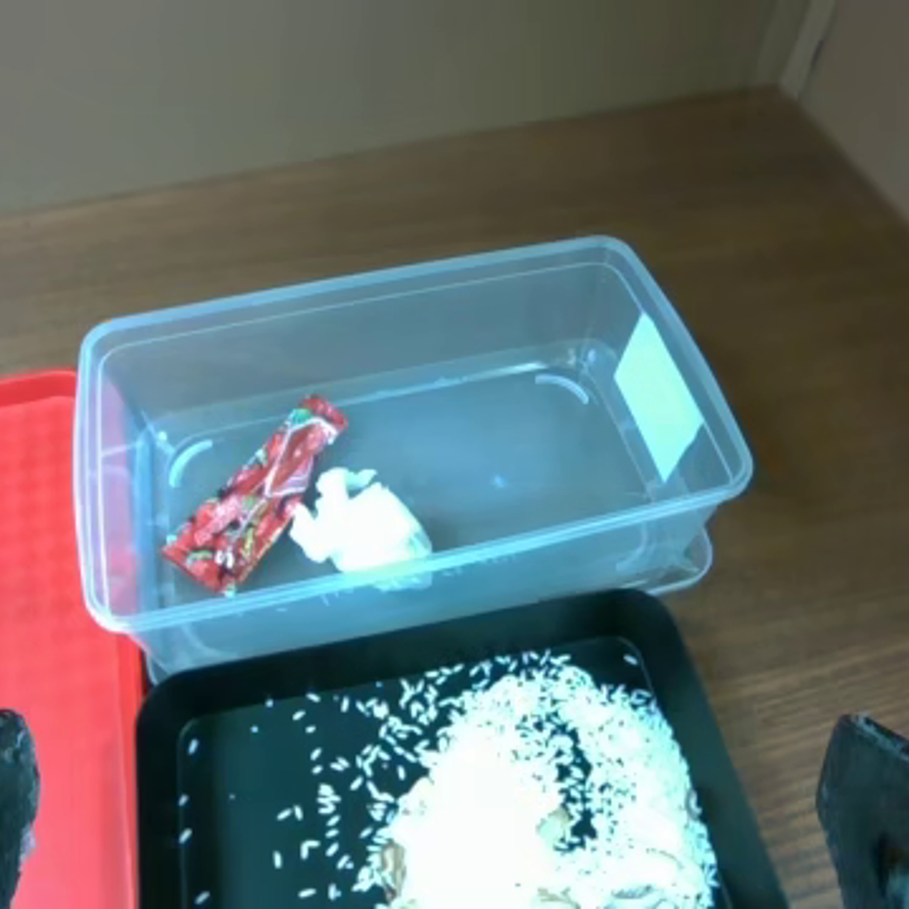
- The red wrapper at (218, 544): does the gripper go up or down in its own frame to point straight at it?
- Down
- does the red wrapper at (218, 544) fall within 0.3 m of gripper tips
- Nope
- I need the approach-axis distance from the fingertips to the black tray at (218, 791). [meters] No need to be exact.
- 0.22 m
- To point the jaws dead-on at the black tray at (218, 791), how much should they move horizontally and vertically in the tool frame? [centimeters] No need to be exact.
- 10 cm left / 25 cm down
